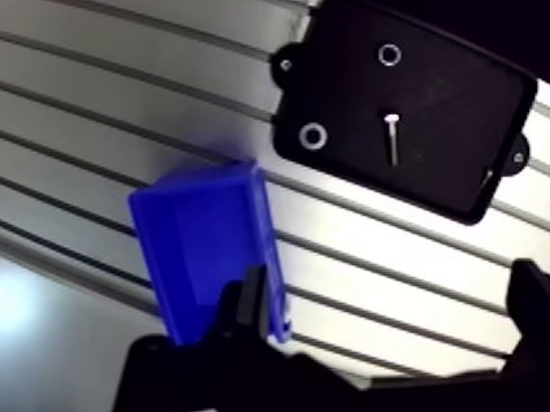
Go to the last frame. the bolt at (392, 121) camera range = 40.5 centimeters
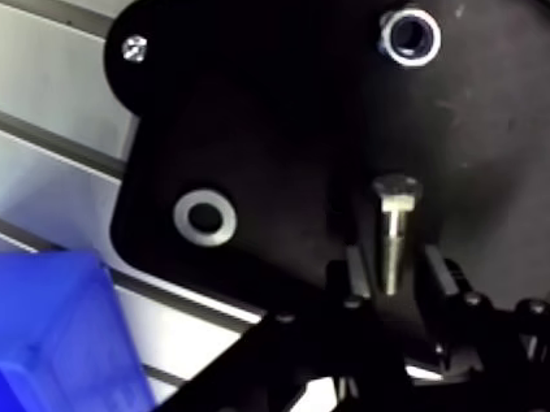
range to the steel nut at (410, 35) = 14.3 centimeters
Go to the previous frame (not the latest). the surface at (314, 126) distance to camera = 42.2 centimeters
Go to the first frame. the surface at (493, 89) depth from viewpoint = 39.6 centimeters
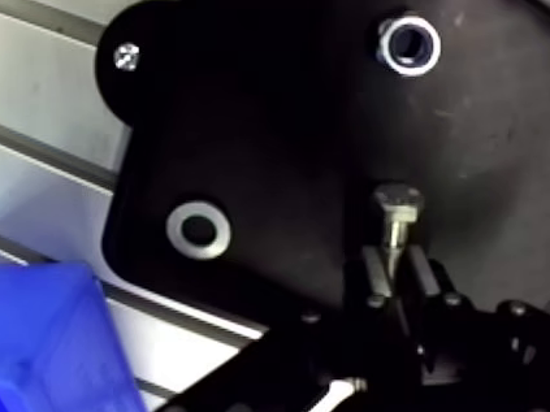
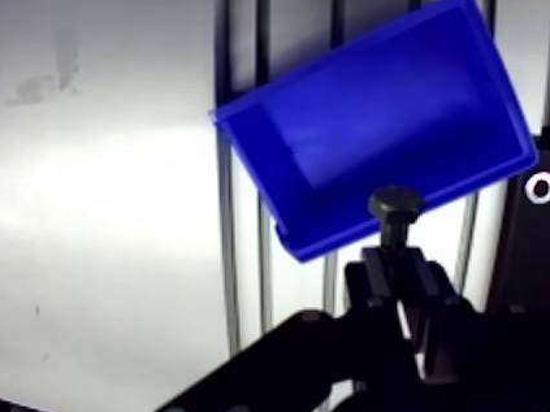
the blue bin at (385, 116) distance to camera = 32.6 centimeters
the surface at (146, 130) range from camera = 34.6 centimeters
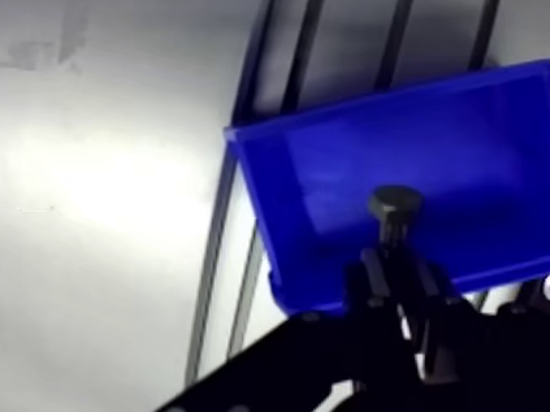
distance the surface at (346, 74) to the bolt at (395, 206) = 14.6 centimeters
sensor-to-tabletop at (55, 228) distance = 32.6 centimeters
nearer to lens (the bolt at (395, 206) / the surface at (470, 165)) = The bolt at (395, 206)
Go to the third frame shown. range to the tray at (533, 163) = 16.1 centimeters
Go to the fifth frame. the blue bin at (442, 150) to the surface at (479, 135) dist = 2.4 centimeters
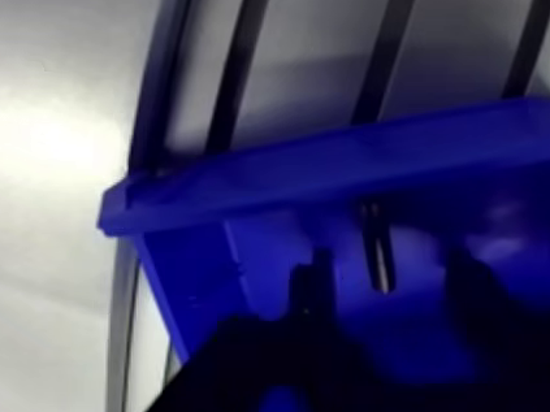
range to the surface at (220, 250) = 19.6 centimeters
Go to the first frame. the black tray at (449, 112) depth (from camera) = 40.8 centimeters
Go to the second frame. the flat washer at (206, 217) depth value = 18.4 centimeters
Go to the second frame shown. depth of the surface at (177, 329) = 21.8 centimeters
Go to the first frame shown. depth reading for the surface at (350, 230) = 45.6 centimeters
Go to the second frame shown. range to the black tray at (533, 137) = 16.0 centimeters
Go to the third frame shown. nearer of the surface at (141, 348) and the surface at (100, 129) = The surface at (100, 129)
